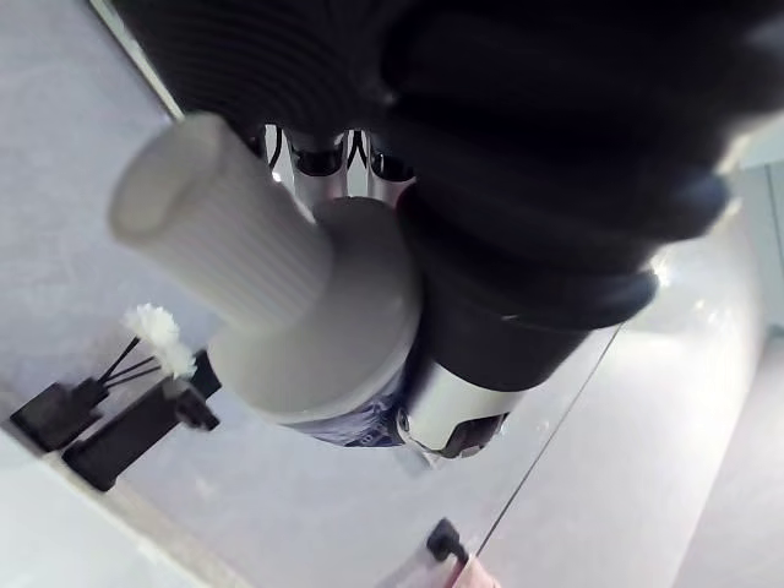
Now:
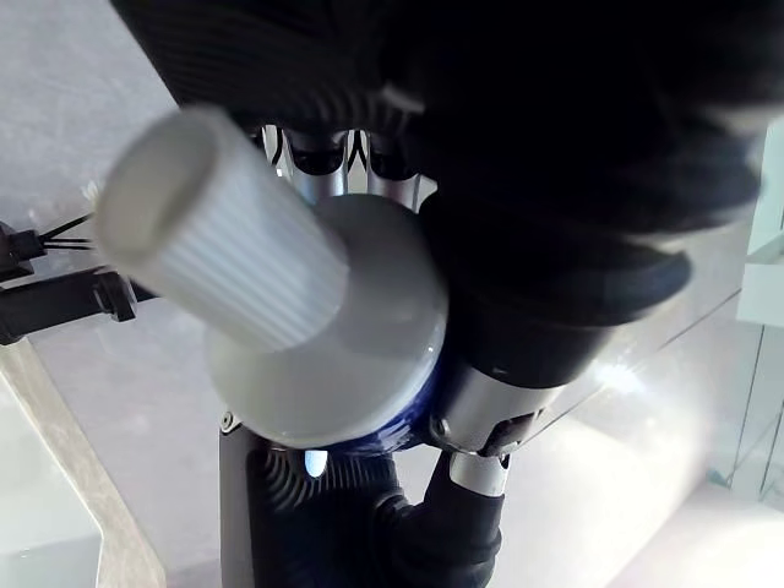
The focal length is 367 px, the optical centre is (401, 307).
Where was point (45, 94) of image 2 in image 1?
[45, 246]
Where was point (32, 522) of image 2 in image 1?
out of view
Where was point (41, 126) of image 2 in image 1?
[53, 277]
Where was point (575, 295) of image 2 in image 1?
on the gripper
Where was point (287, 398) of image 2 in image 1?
moved
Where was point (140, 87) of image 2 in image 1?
hidden
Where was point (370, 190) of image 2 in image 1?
on the gripper
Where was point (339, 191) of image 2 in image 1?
on the gripper
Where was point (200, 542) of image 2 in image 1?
out of view
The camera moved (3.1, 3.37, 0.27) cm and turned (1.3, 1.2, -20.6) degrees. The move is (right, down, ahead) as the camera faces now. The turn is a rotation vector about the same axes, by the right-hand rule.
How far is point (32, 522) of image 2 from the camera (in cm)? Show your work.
Match in image 1: out of view, so can't triangulate
Depth by eye ≈ 29.5 cm
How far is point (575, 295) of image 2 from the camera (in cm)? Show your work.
Match in image 1: it moves with the camera, so can't triangulate
Depth by eye ≈ 6.4 cm
